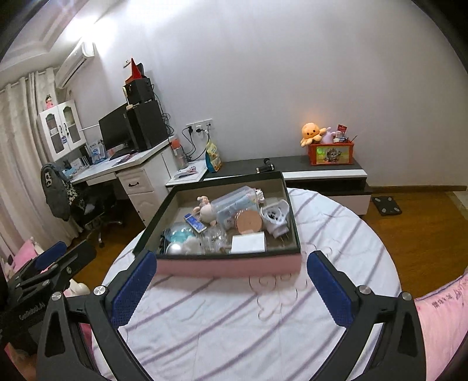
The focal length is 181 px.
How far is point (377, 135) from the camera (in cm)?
105.3
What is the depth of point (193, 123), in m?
1.41
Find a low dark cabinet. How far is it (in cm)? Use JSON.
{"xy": [322, 170], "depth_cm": 108.9}
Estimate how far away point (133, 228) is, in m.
1.73
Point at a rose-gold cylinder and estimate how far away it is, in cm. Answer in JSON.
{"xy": [249, 223], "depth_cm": 29.3}
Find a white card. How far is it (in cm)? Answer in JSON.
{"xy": [249, 243], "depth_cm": 25.6}
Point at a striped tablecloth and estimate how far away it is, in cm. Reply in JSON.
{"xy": [234, 322], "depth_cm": 20.5}
